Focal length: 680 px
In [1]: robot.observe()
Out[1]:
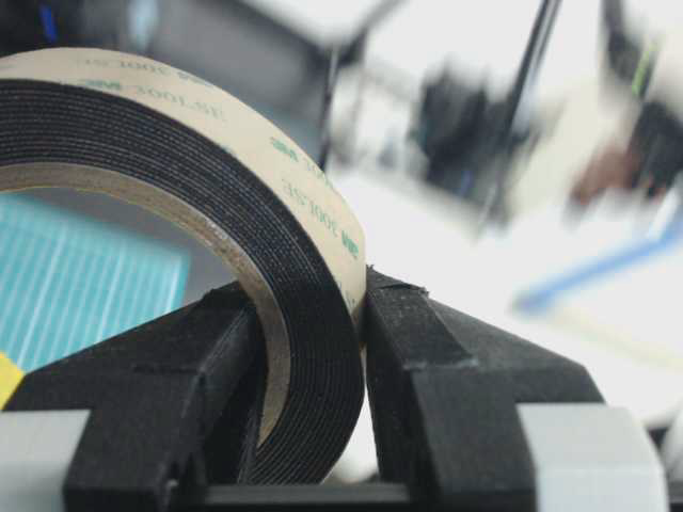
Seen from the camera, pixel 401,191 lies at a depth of 84.8 cm.
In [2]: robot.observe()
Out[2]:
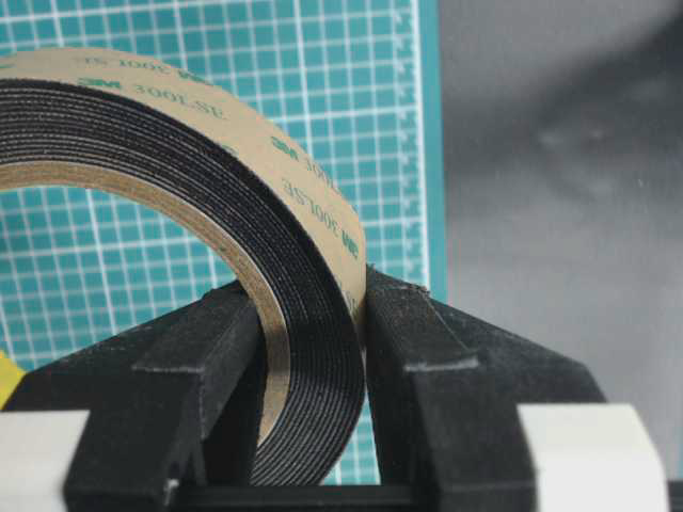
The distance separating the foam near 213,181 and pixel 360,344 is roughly 4.1 cm.
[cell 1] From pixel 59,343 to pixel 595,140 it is 68.6 cm.
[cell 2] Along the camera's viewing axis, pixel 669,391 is 35.6 cm out.
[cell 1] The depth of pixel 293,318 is 12.6 cm.
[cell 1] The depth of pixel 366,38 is 83.8 cm.
